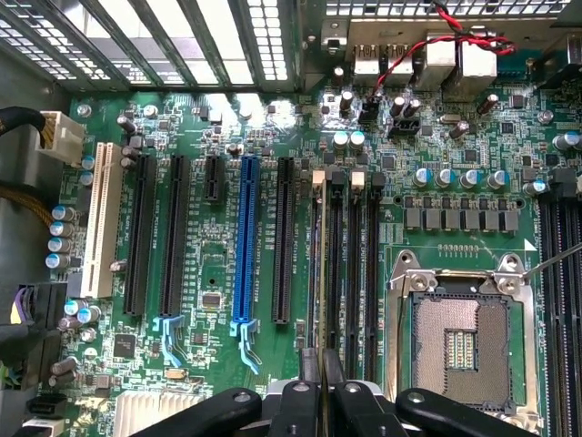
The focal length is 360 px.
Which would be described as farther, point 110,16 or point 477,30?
point 477,30

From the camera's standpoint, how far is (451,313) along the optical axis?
191mm

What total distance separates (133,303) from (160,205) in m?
0.057

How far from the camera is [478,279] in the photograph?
0.192 meters

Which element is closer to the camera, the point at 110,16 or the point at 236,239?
the point at 110,16

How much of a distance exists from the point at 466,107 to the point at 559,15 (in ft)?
0.182

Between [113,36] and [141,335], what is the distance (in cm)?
15.5

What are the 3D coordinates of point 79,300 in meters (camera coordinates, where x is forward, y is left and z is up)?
(0.201, 0.119, -0.044)

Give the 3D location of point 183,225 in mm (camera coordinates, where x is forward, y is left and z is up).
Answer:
(206, 62, -1)

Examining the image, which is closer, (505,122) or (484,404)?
(484,404)

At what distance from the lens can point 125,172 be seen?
0.211 m

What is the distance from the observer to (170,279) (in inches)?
7.85

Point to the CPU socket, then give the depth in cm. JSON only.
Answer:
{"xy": [469, 341], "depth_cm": 18.8}

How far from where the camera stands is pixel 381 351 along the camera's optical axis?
0.191m

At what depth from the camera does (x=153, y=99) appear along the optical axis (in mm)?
218

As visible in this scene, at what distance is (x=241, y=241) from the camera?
197mm

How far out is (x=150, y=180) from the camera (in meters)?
0.208

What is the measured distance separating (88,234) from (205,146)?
0.081 metres
